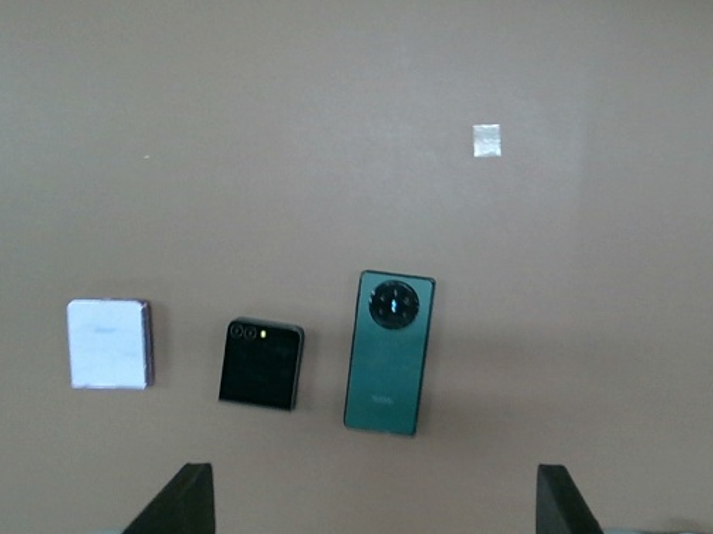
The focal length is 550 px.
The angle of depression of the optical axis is 82°.
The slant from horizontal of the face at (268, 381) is 1°.
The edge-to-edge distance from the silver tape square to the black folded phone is 0.233 m.
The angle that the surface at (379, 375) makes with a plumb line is 88°.
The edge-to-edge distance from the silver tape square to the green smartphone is 0.122 m.
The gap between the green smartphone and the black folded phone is 0.045 m.
